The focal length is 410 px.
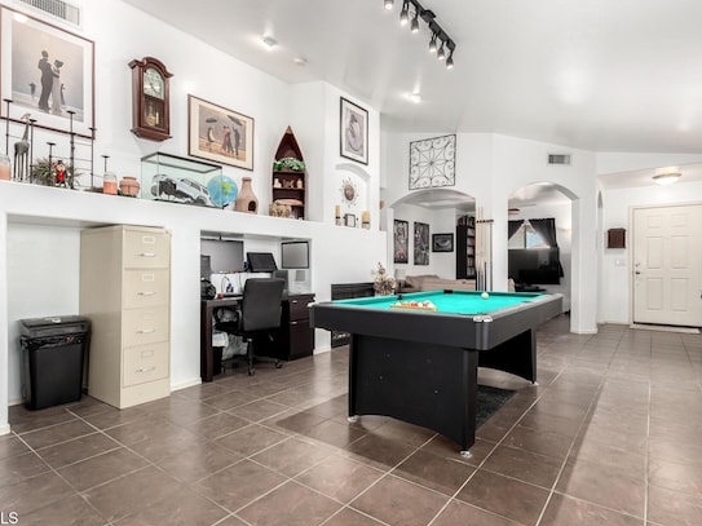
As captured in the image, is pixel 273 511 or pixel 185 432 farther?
pixel 185 432

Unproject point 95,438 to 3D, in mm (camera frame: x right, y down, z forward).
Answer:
(-1684, 1156, 2616)

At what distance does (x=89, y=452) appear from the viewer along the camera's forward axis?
94.8 inches

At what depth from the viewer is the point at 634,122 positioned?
5537mm

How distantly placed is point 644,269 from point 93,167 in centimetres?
934

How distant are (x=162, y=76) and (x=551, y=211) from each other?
9.58 meters

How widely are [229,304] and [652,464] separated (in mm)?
3547

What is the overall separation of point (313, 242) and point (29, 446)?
3470 mm

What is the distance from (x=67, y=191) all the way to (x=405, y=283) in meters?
5.76

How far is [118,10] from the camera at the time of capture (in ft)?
12.6

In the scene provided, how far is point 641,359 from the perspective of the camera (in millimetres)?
5150

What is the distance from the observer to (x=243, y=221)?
14.5 feet

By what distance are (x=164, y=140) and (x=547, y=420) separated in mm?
4327

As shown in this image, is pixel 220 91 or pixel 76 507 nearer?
pixel 76 507

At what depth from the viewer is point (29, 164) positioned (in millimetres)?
3202

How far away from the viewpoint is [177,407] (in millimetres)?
3226

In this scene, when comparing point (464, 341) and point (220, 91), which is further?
point (220, 91)

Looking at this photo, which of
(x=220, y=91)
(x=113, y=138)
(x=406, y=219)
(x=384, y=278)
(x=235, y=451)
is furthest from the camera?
(x=406, y=219)

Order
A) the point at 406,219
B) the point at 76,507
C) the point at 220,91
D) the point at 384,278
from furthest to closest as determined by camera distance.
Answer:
the point at 406,219 → the point at 384,278 → the point at 220,91 → the point at 76,507

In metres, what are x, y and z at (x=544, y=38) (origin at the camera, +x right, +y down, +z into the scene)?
(1.75, -2.03, 3.75)

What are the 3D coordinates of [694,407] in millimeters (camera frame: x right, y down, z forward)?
(2810, 1187, 3401)

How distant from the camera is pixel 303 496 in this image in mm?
1979

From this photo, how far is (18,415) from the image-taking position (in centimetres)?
300
